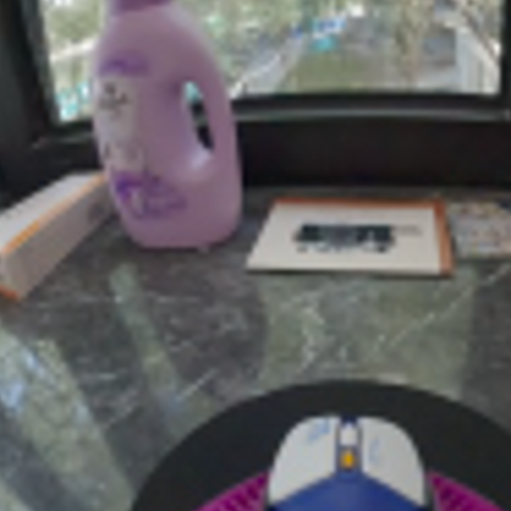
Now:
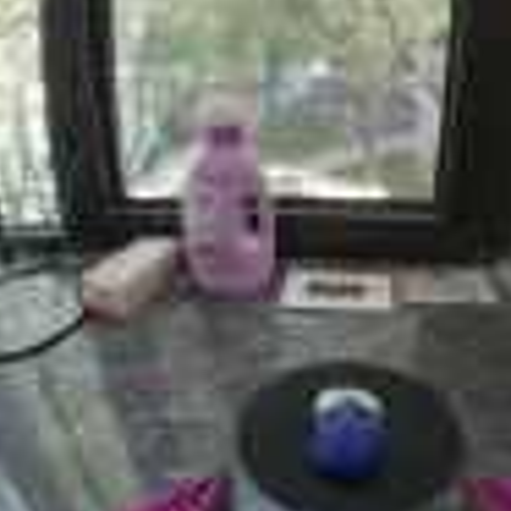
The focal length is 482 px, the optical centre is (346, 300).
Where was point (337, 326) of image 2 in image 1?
[348, 303]
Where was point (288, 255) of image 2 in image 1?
[271, 183]
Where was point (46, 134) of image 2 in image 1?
out of view
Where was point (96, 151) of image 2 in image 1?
[5, 67]
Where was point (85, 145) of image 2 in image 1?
out of view
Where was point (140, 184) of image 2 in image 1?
[71, 103]
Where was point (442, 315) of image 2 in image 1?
out of view
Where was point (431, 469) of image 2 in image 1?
out of view
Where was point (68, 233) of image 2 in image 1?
out of view
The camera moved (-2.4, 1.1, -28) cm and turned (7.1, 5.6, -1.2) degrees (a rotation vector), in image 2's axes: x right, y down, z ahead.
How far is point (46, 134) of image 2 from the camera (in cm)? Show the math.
In image 1: out of view, so can't triangulate
Depth ~ 67.2 cm
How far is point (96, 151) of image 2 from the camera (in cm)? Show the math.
In image 1: (5, 67)
Lens distortion: too large to triangulate
Depth ~ 66.0 cm
